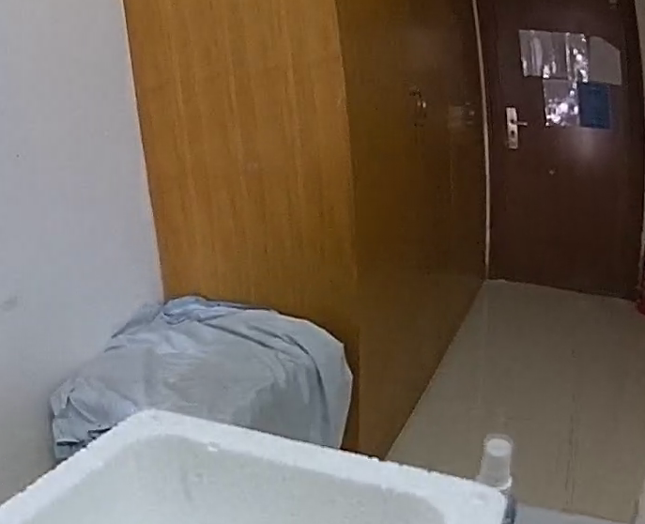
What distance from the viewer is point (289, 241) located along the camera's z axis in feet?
4.715

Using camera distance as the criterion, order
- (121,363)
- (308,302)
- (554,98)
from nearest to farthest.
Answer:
(121,363), (308,302), (554,98)

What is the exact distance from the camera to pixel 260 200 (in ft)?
4.725

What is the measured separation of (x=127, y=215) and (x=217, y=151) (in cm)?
29.7

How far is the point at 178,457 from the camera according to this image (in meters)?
0.248

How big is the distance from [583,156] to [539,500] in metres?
2.494

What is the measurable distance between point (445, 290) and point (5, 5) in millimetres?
1978

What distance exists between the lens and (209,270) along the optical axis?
5.092 feet

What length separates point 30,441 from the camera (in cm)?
116.8

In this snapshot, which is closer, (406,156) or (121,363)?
(121,363)

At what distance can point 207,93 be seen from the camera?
4.646 ft

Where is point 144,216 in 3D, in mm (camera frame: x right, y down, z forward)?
(-483, -136, 1542)

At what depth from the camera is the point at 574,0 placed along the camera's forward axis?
3.127 m

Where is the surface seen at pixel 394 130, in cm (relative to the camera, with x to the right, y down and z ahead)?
(21.8, -38.9, 165.4)

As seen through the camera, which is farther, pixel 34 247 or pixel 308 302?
pixel 308 302

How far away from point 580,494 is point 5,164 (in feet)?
5.919

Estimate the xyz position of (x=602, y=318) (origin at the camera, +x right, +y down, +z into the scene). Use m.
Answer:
(1.635, 0.229, 3.066)

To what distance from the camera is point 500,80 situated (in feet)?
11.328

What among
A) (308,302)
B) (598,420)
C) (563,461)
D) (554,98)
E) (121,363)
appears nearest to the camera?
(121,363)

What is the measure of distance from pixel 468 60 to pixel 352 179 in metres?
2.128

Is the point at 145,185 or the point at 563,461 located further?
the point at 563,461

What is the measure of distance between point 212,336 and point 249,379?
245 mm

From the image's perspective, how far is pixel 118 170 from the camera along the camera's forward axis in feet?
4.723
